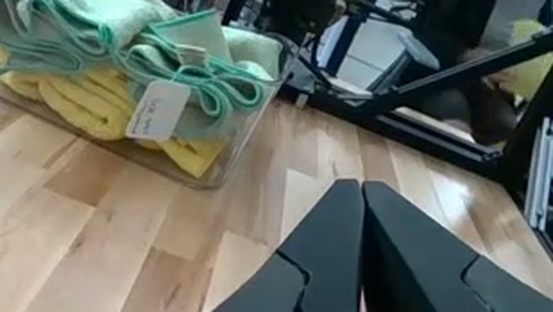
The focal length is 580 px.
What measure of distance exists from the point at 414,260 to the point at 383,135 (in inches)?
28.68

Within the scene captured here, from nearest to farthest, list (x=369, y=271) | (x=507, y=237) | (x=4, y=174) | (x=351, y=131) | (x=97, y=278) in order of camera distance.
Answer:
1. (x=369, y=271)
2. (x=97, y=278)
3. (x=4, y=174)
4. (x=507, y=237)
5. (x=351, y=131)

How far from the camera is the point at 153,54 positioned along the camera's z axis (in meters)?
0.450

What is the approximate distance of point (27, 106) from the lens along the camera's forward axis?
0.486 meters

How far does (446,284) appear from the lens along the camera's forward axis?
0.218ft

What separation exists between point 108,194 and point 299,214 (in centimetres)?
16.7

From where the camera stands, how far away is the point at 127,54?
0.445 m

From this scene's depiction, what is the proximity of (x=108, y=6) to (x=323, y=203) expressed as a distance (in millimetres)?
438

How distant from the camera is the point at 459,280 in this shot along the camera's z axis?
0.067 meters

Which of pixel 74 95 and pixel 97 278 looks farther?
pixel 74 95

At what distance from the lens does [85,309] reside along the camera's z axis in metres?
0.333

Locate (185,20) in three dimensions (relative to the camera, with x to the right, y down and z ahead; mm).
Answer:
(-78, -117, 500)

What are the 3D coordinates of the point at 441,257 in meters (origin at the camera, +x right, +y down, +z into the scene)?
(0.021, 0.013, 0.073)

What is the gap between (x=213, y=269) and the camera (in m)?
0.404

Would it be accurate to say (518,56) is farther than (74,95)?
Yes

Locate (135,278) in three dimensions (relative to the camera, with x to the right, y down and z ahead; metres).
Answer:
(-0.085, 0.074, 0.367)

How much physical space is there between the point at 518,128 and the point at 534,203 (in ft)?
0.375

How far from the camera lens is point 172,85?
1.422 ft

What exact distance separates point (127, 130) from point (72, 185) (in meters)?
0.055

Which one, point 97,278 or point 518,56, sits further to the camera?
point 518,56

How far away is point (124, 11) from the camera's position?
47.3cm

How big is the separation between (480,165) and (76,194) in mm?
572

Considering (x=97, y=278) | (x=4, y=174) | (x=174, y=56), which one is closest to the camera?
(x=97, y=278)
